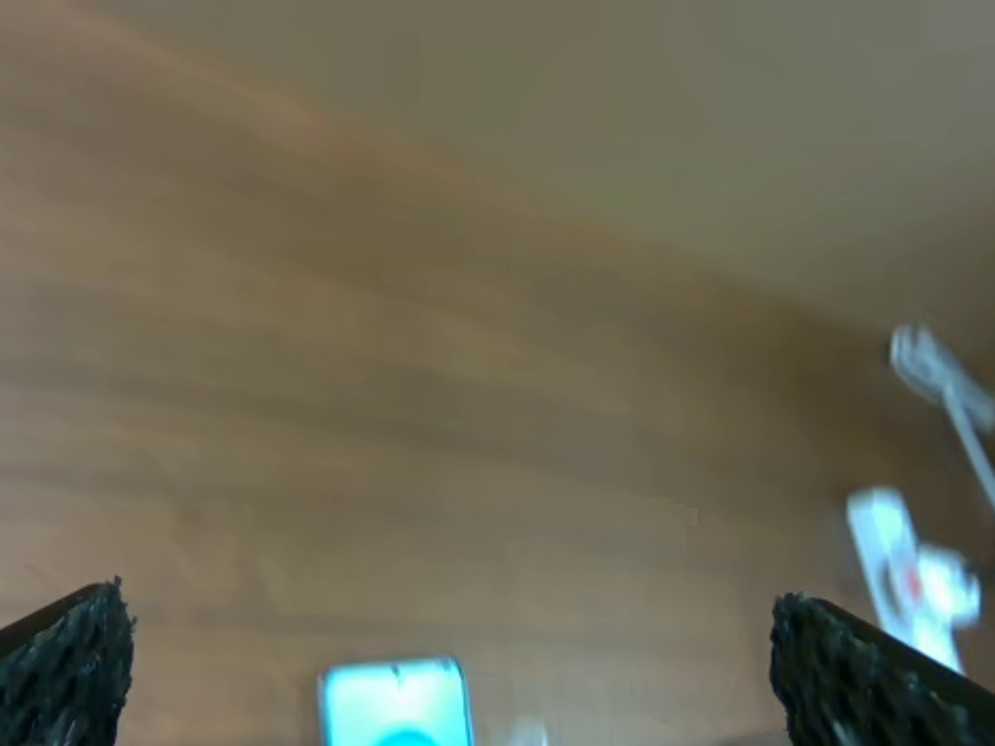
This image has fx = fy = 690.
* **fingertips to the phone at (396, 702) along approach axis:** 14 cm
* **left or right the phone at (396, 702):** left
